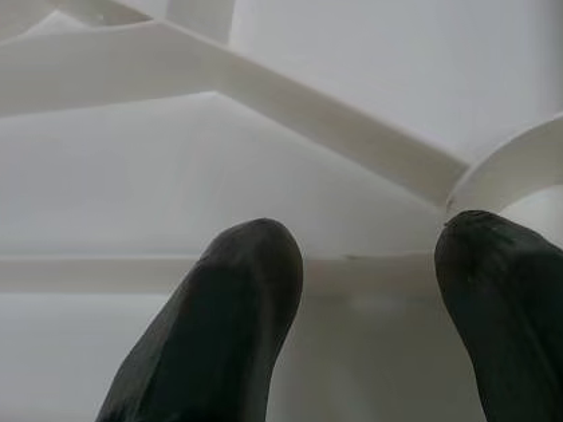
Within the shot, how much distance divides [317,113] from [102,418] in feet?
0.305

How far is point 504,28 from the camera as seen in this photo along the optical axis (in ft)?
0.445

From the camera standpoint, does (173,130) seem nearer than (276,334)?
No

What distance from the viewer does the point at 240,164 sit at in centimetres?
15.1

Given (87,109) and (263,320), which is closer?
(263,320)

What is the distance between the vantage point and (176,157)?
159mm

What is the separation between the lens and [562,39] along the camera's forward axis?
0.418 feet

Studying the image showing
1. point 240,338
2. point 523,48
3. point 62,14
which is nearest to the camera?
point 240,338

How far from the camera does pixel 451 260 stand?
3.60 inches

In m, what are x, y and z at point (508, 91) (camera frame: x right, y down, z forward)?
(0.054, -0.028, 0.126)

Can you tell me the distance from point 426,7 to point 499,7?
0.019m

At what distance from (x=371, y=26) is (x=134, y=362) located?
0.114 meters

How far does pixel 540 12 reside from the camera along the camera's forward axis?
0.438ft

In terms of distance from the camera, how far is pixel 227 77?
0.154 meters

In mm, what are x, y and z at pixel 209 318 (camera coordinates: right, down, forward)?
(-9, 13, 69)

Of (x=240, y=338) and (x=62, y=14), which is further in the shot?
(x=62, y=14)

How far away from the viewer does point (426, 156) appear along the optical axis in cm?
12.4

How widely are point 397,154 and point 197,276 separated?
6.8 cm

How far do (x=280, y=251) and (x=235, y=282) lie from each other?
0.054 ft

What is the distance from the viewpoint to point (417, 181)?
0.128 meters

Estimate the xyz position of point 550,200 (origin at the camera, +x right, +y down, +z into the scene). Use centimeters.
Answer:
(6.1, -0.2, 12.0)

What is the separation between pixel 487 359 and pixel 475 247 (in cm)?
1.7

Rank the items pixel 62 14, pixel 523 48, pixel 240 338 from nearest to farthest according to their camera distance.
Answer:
pixel 240 338, pixel 523 48, pixel 62 14
